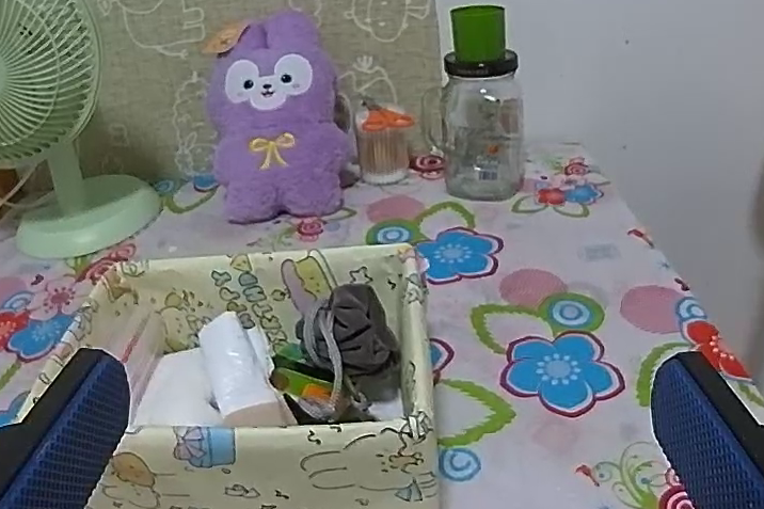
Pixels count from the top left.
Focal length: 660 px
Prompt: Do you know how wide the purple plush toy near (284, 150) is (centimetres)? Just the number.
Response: 12.2

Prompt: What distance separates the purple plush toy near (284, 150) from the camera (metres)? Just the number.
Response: 0.630

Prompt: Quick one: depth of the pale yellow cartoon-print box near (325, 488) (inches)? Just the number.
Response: 10.4

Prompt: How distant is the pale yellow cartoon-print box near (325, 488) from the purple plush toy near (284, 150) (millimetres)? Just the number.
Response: 406

